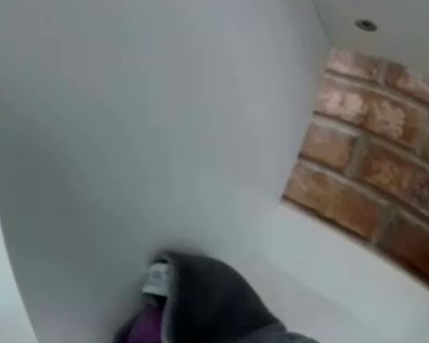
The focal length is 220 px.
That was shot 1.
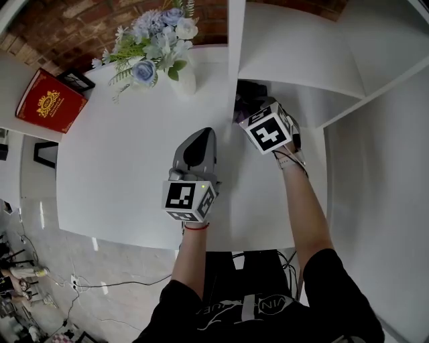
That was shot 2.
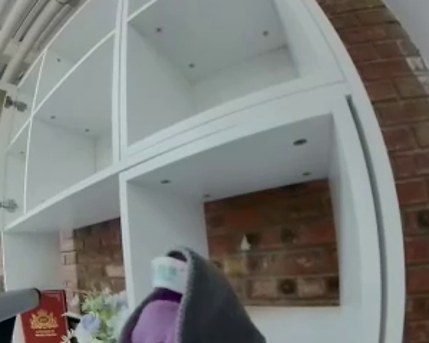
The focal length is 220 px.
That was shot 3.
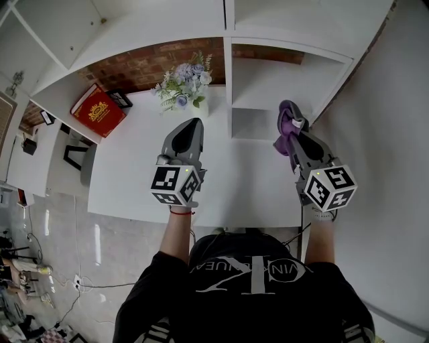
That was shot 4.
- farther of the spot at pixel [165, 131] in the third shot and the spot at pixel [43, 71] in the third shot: The spot at pixel [43, 71] in the third shot.
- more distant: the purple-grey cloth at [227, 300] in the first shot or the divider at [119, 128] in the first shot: The purple-grey cloth.
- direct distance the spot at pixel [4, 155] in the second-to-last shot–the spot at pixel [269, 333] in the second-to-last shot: 1.01 meters.
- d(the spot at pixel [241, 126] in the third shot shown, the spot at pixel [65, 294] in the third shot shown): 0.78 meters.
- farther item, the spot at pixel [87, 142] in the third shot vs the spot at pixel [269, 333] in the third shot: The spot at pixel [87, 142] in the third shot.
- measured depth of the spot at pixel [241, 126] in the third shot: 0.23 meters.
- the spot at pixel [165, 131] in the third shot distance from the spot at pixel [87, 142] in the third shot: 0.58 meters.
